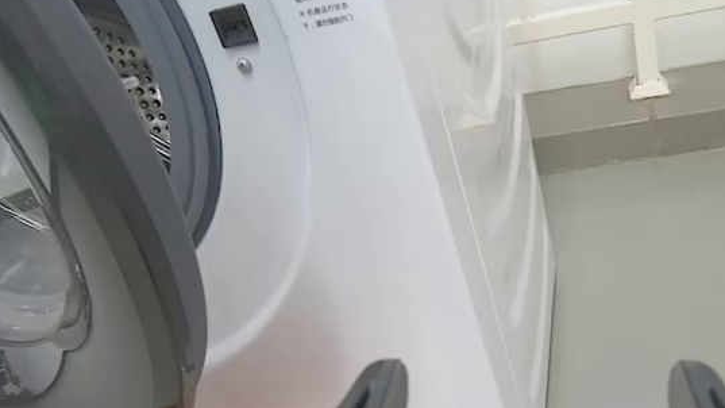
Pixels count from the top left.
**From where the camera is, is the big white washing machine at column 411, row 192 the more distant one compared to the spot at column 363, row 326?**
no

